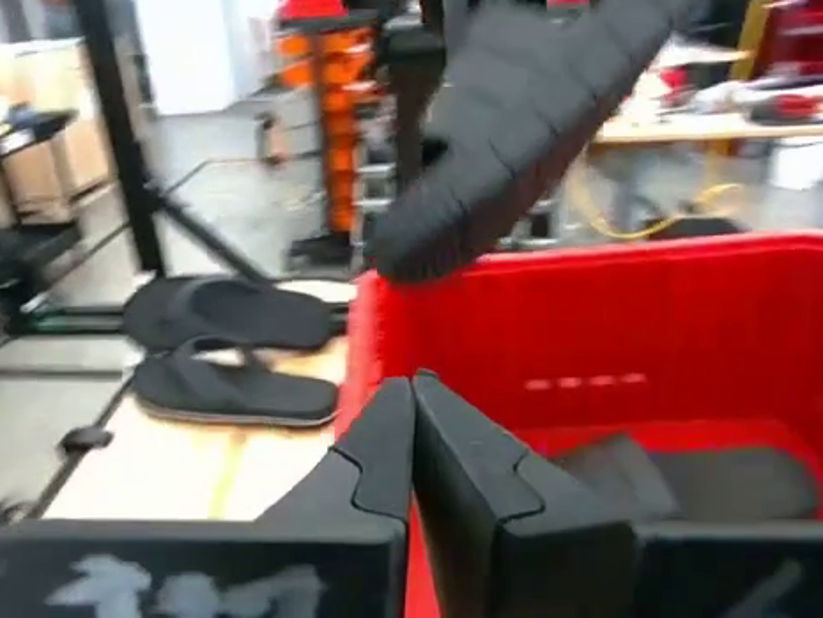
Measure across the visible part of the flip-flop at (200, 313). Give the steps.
Real size ≈ 28.3 cm
Edges: (124, 314), (331, 312)
Size in the image = √((331 - 124)² + (314 - 312)²) = 207 px
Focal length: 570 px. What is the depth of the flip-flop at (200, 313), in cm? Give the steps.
Depth = focal length · real size / size in the image = 570 · 28.3 / 207 = 77.9 cm
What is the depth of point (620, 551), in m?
0.04
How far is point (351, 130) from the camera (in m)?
2.49
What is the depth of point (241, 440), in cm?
64.1
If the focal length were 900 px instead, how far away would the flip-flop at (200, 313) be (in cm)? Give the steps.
Depth = focal length · real size / size in the image = 900 · 28.3 / 207 = 123.0 cm
